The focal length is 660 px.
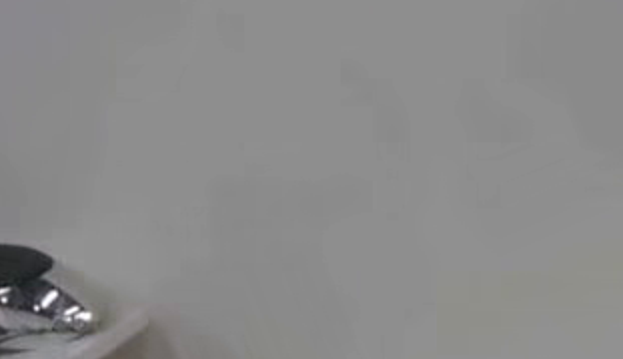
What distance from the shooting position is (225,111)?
721 mm

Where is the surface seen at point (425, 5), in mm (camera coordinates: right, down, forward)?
(117, -174, 686)

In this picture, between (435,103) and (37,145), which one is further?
(37,145)

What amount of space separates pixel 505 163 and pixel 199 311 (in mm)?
365

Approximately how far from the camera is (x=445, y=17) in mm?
682

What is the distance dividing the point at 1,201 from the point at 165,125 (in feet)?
0.687

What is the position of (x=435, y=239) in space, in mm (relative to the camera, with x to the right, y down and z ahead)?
(131, 63, 682)

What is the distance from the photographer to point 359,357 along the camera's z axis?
697mm

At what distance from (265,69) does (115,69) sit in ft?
0.535

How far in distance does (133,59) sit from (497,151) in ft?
1.297

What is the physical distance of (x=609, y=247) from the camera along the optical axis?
0.652 meters

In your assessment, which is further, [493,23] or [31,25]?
[31,25]

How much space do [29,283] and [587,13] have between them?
0.621 meters

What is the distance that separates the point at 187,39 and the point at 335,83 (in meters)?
0.163

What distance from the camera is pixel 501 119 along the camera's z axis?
2.204 feet

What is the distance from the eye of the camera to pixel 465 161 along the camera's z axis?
2.223 feet

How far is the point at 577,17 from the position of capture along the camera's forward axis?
0.661 m

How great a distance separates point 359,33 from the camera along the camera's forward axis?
2.287ft

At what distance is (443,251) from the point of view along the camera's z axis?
2.234 feet

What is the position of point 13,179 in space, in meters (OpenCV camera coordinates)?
(-0.327, 0.003, 0.766)
